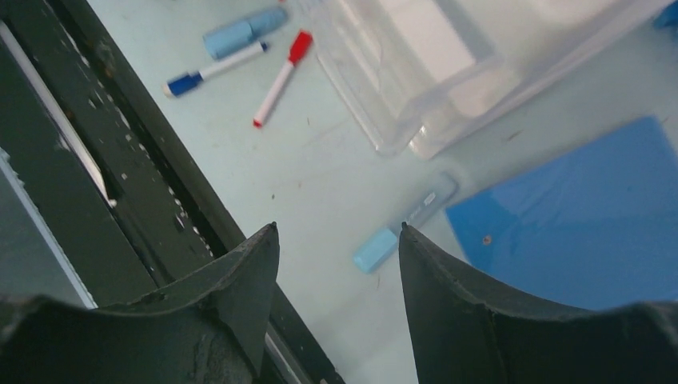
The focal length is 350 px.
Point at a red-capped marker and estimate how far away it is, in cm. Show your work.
Location: (305, 39)
Edges: (254, 125), (308, 32)
Size in pixels = sqrt((308 - 254)^2 + (125 - 32)^2) = 108 px
Real size ≈ 10.6 cm
Depth = focal length * real size / size in pixels = 350 * 10.6 / 108 = 34.4 cm
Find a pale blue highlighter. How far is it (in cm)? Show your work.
Location: (380, 247)
Edges: (358, 267), (453, 179)
Size in pixels = sqrt((453 - 358)^2 + (267 - 179)^2) = 129 px
Real size ≈ 12.1 cm
Depth = focal length * real size / size in pixels = 350 * 12.1 / 129 = 32.8 cm
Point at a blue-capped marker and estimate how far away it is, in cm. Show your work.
Location: (189, 80)
Edges: (165, 93), (265, 43)
Size in pixels = sqrt((265 - 165)^2 + (93 - 43)^2) = 112 px
Real size ≈ 11.1 cm
Depth = focal length * real size / size in pixels = 350 * 11.1 / 112 = 34.7 cm
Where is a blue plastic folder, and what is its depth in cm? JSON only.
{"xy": [568, 231], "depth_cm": 31.0}
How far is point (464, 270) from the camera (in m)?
0.10
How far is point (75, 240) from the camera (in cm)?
33.2
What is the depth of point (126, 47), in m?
0.35
